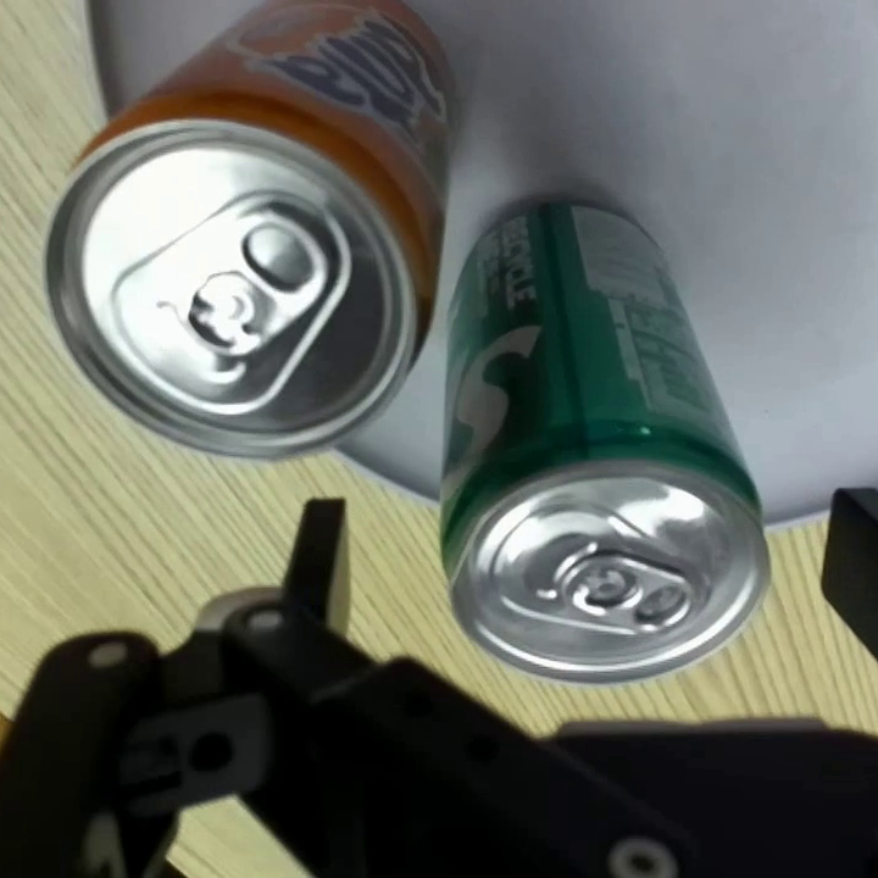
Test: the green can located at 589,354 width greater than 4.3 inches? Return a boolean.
False

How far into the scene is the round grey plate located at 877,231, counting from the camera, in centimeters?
22.0 centimeters.

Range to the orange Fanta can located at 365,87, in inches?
5.4 inches.

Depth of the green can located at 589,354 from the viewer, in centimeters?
15.9 centimeters.

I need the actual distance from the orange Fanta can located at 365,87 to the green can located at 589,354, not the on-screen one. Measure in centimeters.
5.9 centimeters.

